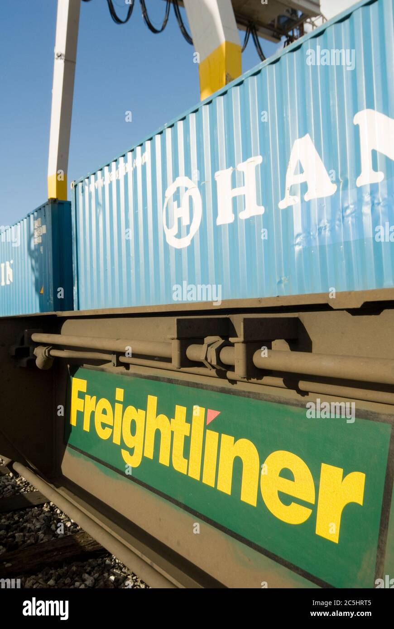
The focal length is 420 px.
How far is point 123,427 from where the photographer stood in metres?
4.39

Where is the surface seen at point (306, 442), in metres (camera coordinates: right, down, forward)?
(0.70, 0.82, 2.67)

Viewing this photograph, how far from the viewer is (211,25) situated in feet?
28.9

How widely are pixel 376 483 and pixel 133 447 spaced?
8.37ft

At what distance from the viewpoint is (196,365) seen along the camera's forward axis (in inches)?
126

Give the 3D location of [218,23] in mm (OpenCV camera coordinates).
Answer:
(436, -6040, 8711)

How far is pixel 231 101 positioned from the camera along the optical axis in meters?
4.35

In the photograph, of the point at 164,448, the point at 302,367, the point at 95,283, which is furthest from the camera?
the point at 95,283

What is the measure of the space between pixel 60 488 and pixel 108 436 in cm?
115

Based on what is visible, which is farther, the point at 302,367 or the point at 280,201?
the point at 280,201

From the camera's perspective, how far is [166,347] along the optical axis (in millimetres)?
3346

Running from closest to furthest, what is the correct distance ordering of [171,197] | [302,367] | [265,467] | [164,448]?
1. [302,367]
2. [265,467]
3. [164,448]
4. [171,197]

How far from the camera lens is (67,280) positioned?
850 centimetres

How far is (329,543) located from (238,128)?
3.71 metres

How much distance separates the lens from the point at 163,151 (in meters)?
5.14

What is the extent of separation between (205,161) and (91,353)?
2471mm

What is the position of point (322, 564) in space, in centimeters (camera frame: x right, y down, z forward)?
(75, 149, 251)

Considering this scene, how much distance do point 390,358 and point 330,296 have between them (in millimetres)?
460

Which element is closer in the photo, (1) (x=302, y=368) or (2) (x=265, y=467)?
(1) (x=302, y=368)

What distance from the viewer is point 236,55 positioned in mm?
8625

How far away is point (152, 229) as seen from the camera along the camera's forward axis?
5.21 meters

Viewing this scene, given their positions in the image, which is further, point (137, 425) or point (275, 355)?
point (137, 425)

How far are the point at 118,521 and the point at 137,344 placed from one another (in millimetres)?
1962
